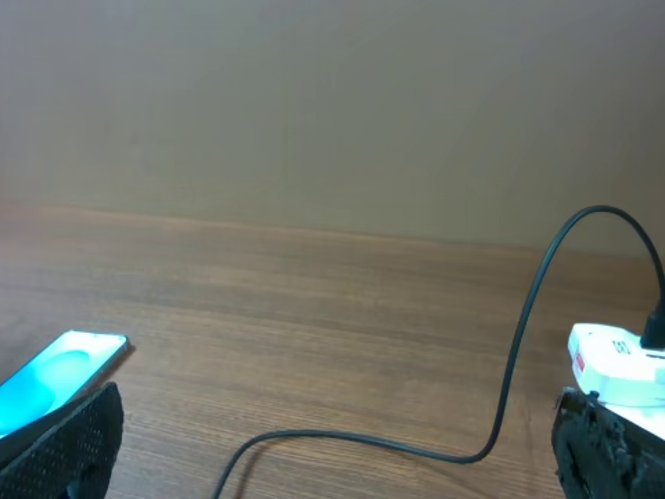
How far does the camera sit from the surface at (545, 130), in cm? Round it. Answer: It's 53 cm away.
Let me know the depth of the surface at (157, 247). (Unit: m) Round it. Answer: The surface at (157, 247) sits about 0.58 m away.
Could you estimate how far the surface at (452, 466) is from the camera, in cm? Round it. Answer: That's 29 cm.
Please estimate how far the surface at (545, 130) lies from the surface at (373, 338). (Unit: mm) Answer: The distance is about 330 mm.
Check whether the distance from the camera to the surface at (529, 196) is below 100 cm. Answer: yes
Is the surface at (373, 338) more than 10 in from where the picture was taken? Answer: yes
